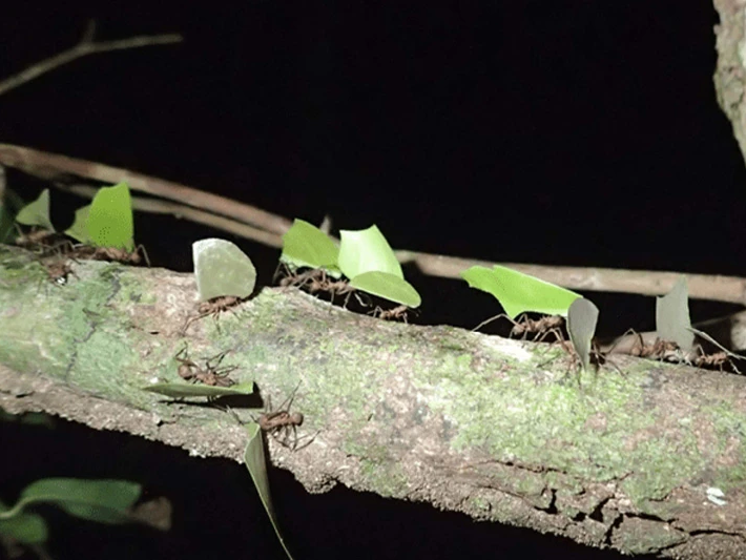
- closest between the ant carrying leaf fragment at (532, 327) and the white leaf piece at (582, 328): white leaf piece
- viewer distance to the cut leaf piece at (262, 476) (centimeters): 17.8
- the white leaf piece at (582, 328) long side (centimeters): 1.2
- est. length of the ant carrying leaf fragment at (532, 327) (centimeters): 1.8
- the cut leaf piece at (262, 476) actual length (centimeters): 2.3
